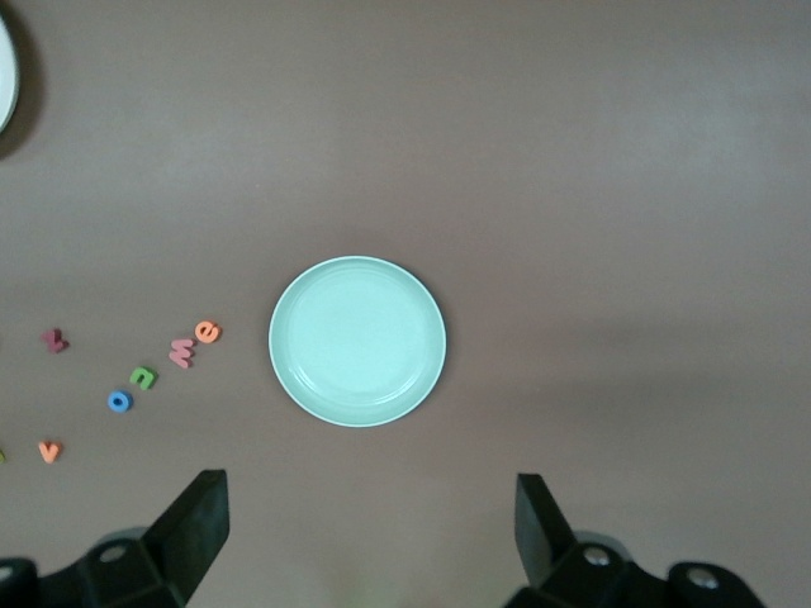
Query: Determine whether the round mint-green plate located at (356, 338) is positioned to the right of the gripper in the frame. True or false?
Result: False
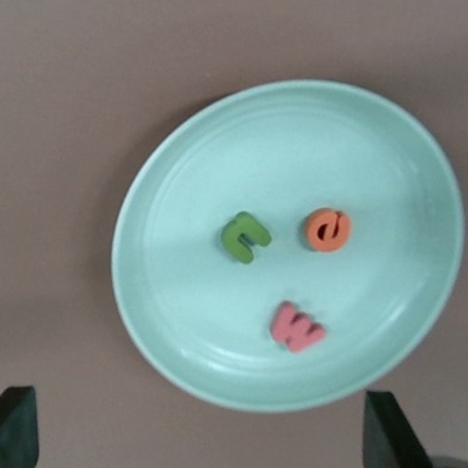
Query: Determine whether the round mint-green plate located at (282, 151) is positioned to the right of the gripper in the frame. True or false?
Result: True
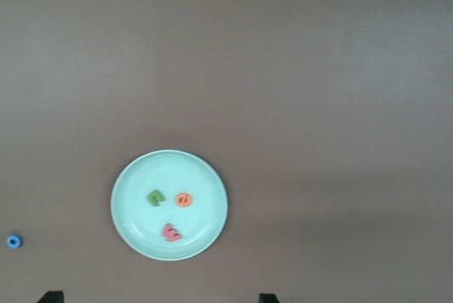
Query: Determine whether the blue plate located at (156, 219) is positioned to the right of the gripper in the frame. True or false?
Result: False
